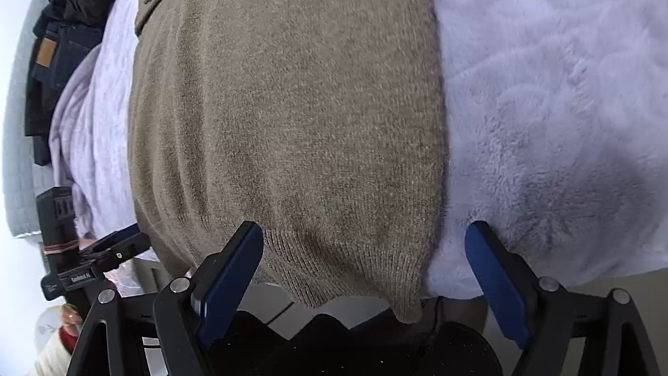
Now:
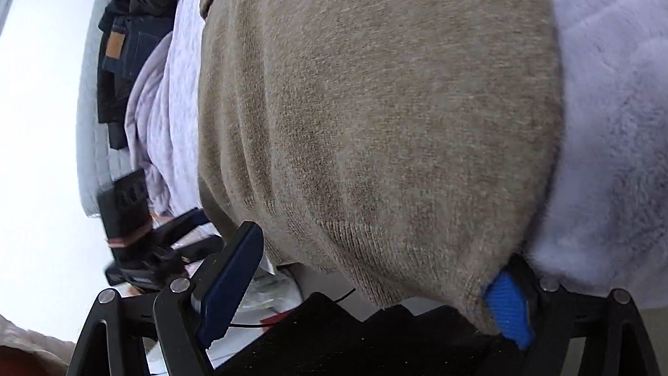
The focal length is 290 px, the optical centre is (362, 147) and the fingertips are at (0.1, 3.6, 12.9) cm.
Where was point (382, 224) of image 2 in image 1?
[308, 229]
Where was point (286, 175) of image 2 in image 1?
[223, 191]
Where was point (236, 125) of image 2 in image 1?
[172, 146]
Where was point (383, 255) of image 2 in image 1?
[312, 255]
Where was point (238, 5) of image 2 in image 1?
[179, 32]
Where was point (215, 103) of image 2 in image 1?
[147, 124]
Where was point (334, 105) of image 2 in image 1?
[266, 132]
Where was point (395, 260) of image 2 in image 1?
[323, 257]
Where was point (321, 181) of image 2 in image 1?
[255, 196]
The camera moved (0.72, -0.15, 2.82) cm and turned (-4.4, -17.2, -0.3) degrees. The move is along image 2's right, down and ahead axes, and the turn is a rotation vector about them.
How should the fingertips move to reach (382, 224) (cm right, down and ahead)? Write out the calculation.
Same point in image 1: (308, 229)
Lens distortion: too large to triangulate
Depth ≈ 11.2 cm
Right of the camera = (x - centre x) · depth / focal length = (382 - 362) · 11.2 / 290 = 0.8 cm
Down from the camera = (y - centre y) · depth / focal length = (224 - 147) · 11.2 / 290 = 3.0 cm
From the fingertips = (right, down, depth) - fingertips = (0.8, 3.0, 11.2) - (0.1, 3.6, 12.9) = (0.7, -0.6, -1.7) cm
Between the fingers? maybe
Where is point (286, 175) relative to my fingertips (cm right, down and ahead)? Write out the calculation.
Same point in image 1: (223, 191)
Lens distortion: too large to triangulate
Depth ≈ 15.1 cm
Right of the camera = (x - centre x) · depth / focal length = (286 - 362) · 15.1 / 290 = -4.0 cm
Down from the camera = (y - centre y) · depth / focal length = (175 - 147) · 15.1 / 290 = 1.5 cm
From the fingertips = (right, down, depth) - fingertips = (-4.0, 1.5, 15.1) - (0.1, 3.6, 12.9) = (-4.1, -2.1, 2.2) cm
Between the fingers? no
